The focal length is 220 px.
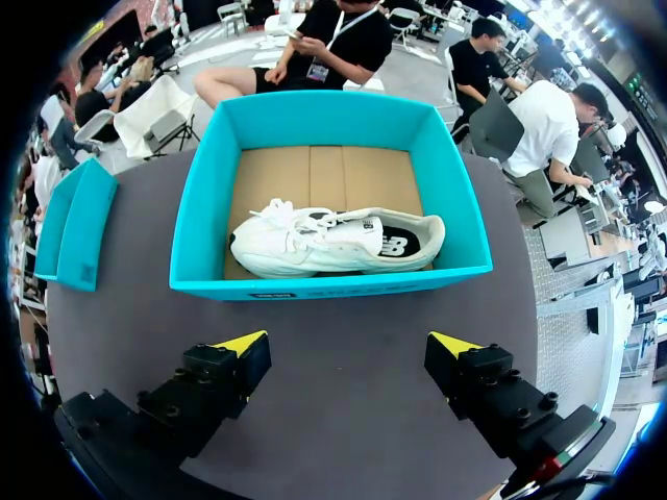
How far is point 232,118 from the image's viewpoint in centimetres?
28.5

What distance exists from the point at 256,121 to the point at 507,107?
104.7 cm

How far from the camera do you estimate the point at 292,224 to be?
25.9cm

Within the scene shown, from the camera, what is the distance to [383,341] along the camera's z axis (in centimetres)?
32.5

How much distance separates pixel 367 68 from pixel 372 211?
90.9 centimetres

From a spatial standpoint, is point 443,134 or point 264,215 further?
point 443,134

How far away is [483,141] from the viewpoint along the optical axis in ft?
2.947

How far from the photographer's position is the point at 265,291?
0.690 ft

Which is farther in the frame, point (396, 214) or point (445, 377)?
point (396, 214)

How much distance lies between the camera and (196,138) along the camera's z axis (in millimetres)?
1154

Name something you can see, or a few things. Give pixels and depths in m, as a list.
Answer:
- white shoe [334,241]: 0.245 m

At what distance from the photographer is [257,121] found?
0.308 metres

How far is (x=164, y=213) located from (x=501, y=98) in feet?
4.346

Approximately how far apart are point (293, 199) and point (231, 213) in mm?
113

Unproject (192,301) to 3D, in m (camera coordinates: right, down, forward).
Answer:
(-0.262, 0.076, 0.295)

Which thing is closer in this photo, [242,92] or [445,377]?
[445,377]

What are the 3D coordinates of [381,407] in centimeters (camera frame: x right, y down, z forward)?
(5.4, 24.7, 29.4)

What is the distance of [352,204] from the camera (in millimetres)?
375
